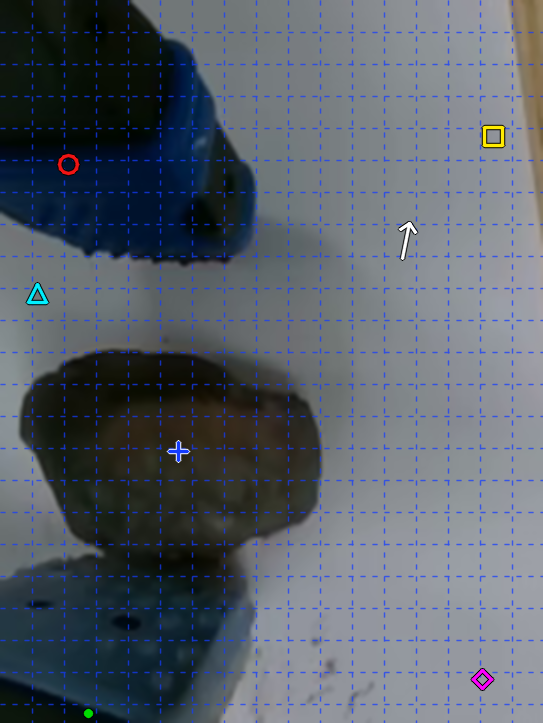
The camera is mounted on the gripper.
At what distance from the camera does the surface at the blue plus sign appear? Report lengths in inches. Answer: 4.7
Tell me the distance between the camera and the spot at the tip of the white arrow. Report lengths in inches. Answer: 4.3
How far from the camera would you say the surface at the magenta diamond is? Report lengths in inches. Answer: 4.3
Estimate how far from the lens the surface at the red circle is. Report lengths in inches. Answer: 4.3
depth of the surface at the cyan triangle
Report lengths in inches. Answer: 5.0
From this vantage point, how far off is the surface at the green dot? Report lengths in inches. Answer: 4.1
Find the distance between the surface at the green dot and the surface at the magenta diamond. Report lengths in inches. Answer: 1.5
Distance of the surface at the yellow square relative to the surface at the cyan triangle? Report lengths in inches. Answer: 2.1
